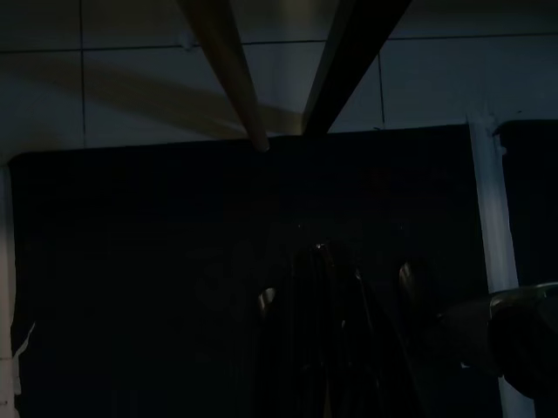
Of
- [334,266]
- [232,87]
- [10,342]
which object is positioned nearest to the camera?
[334,266]

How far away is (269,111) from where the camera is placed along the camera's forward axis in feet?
2.27

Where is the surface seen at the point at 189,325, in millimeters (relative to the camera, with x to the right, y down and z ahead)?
(-174, 219, 662)

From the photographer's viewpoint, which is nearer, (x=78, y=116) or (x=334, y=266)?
(x=334, y=266)

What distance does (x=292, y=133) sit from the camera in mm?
691

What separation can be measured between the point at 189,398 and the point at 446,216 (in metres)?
0.60

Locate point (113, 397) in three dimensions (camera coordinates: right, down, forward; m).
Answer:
(-0.312, 0.349, 0.650)

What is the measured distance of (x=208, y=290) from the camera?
667mm

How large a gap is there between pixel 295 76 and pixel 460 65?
0.34 meters

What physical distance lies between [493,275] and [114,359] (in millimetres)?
740

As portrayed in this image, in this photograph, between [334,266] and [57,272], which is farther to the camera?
[57,272]

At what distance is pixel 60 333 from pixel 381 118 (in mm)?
734

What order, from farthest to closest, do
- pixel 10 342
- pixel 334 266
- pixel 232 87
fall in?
1. pixel 10 342
2. pixel 232 87
3. pixel 334 266

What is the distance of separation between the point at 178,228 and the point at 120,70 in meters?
0.33

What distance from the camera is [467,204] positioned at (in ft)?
2.29

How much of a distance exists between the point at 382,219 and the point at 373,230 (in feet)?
0.09

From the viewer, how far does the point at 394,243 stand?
688 mm

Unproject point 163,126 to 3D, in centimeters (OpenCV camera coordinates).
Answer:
(-23.0, -15.8, 68.2)

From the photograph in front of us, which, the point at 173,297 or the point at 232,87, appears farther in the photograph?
the point at 173,297

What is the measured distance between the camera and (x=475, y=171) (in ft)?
2.31

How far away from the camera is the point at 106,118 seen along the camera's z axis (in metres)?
0.68

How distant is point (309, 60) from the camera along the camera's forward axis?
707mm

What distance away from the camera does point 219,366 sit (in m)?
0.66
